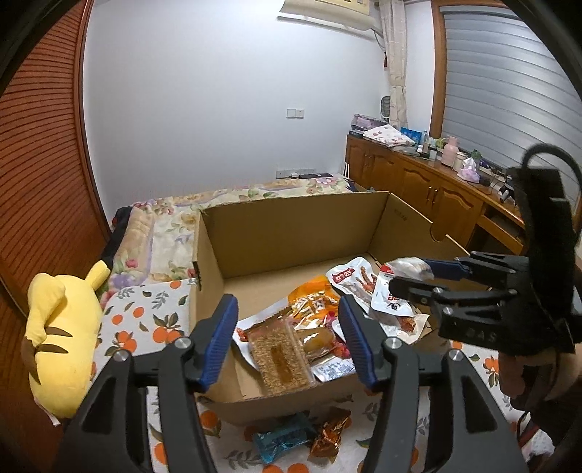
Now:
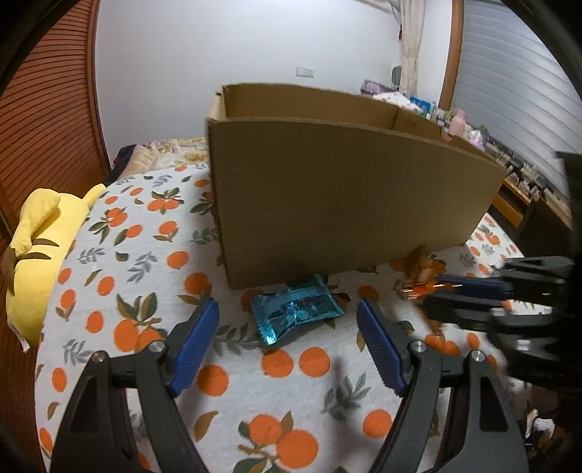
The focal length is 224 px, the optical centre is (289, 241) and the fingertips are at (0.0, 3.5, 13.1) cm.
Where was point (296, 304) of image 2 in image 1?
[283, 441]
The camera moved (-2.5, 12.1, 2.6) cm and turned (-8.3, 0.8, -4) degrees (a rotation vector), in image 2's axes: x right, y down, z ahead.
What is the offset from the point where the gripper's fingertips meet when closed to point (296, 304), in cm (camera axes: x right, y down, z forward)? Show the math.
Match in image 1: (283, 441)
Lens distortion: too large to triangulate
Depth by eye ≈ 14.7 cm
Right of the camera = (x - centre x) × depth / focal length = (296 - 289) × 14.7 / 224 = 0.5 cm
Down from the camera = (y - centre y) × depth / focal length = (304 - 241) × 14.7 / 224 = 4.1 cm
Offset = (right, down, depth) - fingertips = (0.5, 4.1, 14.7) - (0.0, 3.5, 13.1) = (0.5, 0.6, 1.6) cm
Would closing now pinch that exact spot? maybe
